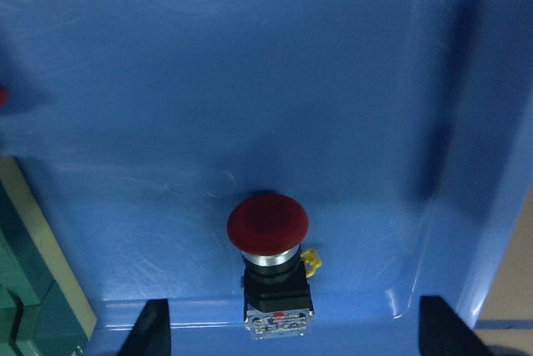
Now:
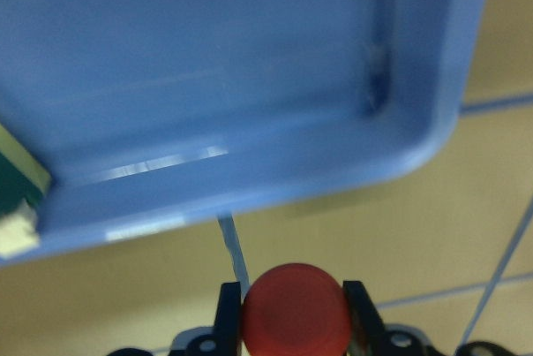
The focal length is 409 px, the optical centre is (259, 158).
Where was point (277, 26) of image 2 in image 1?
[329, 263]
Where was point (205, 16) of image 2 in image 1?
hidden
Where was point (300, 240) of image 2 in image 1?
out of view
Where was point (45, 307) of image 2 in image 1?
out of view
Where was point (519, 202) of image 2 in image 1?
out of view
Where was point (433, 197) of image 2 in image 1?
out of view
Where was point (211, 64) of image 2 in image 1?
hidden
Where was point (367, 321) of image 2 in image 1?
on the gripper
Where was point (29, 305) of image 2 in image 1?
out of view
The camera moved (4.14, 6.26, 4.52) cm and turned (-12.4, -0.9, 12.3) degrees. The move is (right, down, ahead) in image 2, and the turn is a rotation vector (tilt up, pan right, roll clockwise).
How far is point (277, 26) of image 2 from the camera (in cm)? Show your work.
Same point in image 1: (329, 263)
Lens distortion: small
Without the rotation = (329, 263) rotated by (12.4, 0.9, -12.3) degrees = (345, 156)
Disparity in y = 156 − 26 = 130 px
Pixels from centre = 156 − 158 = -2 px
Depth = (focal length × move down − pixels from centre × move ahead) / disparity = (409 × 6.26 − (-2) × 4.52) / 130 = (2560.34 − (-9.04)) / 130 = 2569.38 / 130 = 19.8 cm
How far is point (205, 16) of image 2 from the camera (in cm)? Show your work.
Same point in image 1: hidden, so can't triangulate
Depth ≈ 18.8 cm
